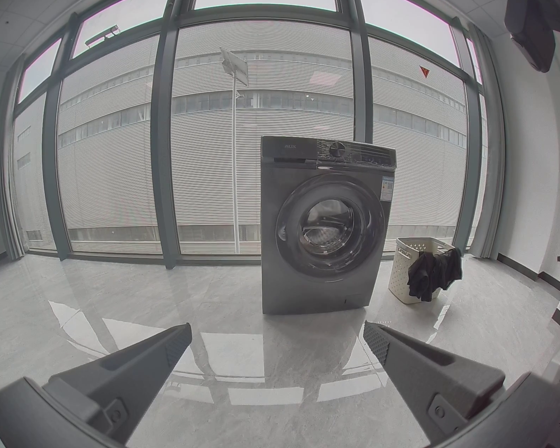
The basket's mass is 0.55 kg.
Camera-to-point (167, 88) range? 40.2 inches
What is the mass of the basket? 0.55 kg
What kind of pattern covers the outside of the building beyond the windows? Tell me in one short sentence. It is covered in fine horizontal lines.
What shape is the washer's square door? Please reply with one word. Round
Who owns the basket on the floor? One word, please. Unknown
